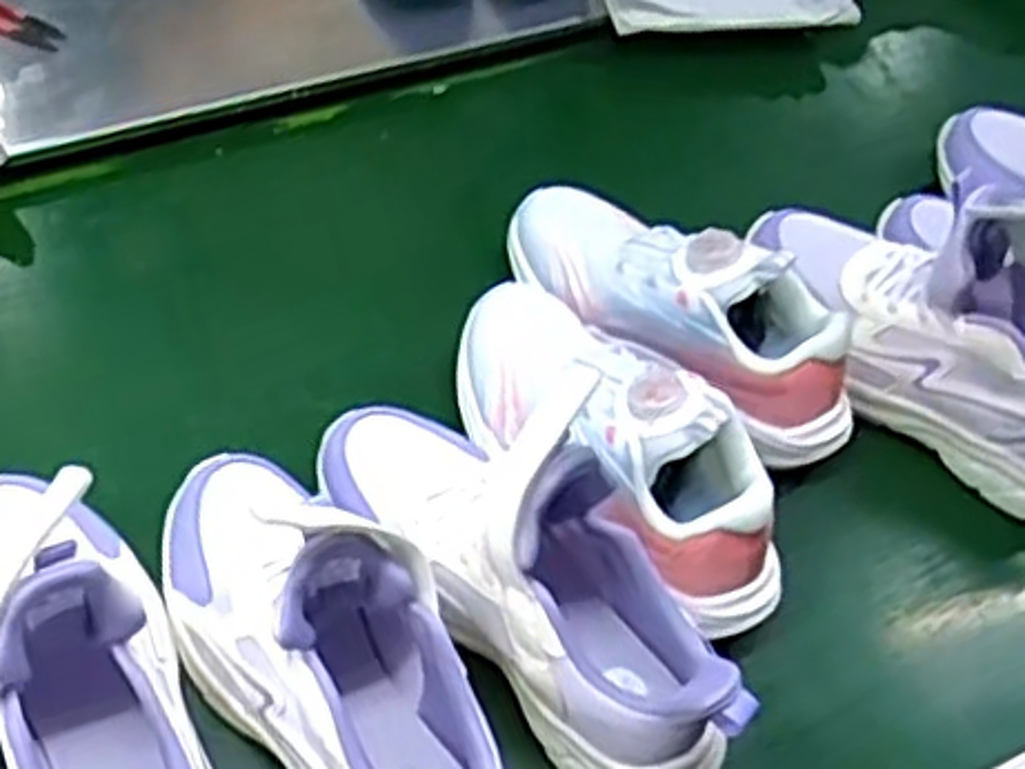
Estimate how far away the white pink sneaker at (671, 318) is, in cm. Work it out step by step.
Edges: (530, 191), (853, 430)
True span across the line of sight ≈ 23.4 cm
Span in pixels = √((853 − 530)² + (430 − 191)²) = 402 px
Focal length ≈ 1240 px
Depth = focal length × true span / span in pixels = 1240 × 23.4 / 402 = 72.2 cm
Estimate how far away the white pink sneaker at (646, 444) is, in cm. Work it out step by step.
Edges: (464, 323), (782, 589)
True span across the line of sight ≈ 22.3 cm
Span in pixels = √((782 − 464)² + (589 − 323)²) = 415 px
Depth = focal length × true span / span in pixels = 1240 × 22.3 / 415 = 66.6 cm
